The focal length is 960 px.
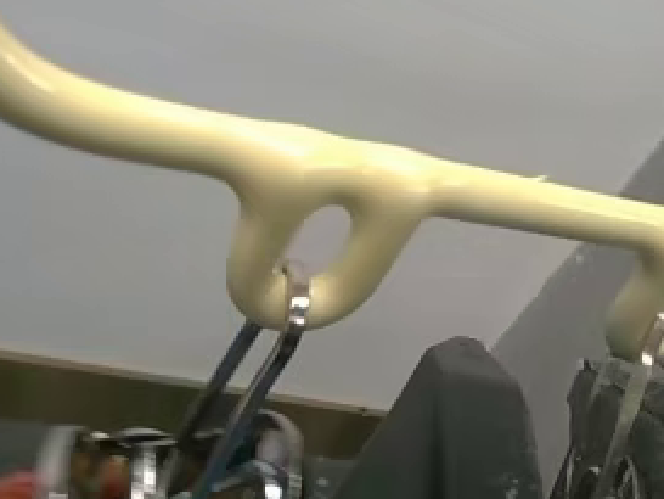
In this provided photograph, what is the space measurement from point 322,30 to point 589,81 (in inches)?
7.89

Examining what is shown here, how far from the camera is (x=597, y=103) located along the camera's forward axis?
27.26 inches

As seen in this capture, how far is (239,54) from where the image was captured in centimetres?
61.1

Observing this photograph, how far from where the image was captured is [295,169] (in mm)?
79

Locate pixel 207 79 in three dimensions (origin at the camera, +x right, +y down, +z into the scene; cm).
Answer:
(-7.4, -10.4, 62.2)

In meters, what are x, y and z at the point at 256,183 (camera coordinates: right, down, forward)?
(-0.006, -0.005, 0.079)

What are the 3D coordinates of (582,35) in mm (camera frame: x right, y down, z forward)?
(170, -144, 646)

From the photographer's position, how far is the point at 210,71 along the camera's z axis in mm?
616

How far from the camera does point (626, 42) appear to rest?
2.155 ft

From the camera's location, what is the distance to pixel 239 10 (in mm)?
590

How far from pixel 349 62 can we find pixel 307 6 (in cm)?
4.9

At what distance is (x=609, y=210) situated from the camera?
0.086 metres

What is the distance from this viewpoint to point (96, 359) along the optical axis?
2.669 ft

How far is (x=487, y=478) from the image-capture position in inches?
2.75
